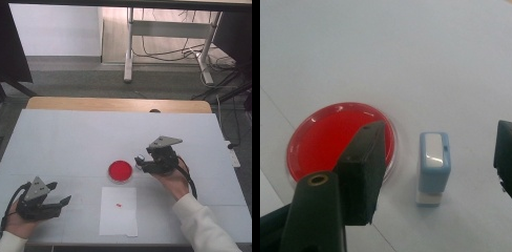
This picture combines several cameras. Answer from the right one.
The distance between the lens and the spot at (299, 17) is 29.8 cm.
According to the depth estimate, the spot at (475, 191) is 15.1 cm from the camera.
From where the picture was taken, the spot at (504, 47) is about 23.0 cm away.
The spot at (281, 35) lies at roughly 28.0 cm from the camera.
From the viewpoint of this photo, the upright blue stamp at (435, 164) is 11.3 cm away.
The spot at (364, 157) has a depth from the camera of 7.4 cm.
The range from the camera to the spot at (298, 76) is 23.8 cm.
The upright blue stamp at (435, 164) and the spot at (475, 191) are 5.9 cm apart.
